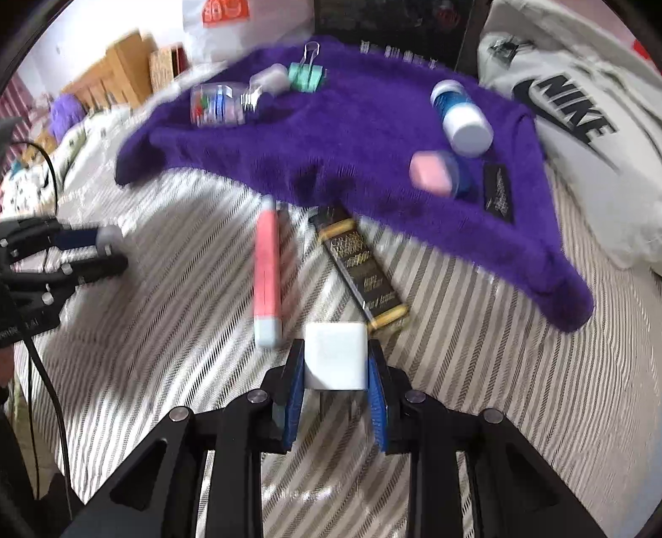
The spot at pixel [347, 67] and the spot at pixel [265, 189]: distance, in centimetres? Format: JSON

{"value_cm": 20.8}

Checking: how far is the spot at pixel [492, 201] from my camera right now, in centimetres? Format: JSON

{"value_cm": 14.6}

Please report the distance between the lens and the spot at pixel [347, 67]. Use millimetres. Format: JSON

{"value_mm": 233}

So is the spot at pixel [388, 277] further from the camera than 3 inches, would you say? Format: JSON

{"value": true}

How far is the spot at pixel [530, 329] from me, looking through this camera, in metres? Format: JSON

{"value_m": 0.125}

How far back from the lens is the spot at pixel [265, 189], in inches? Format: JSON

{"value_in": 6.2}

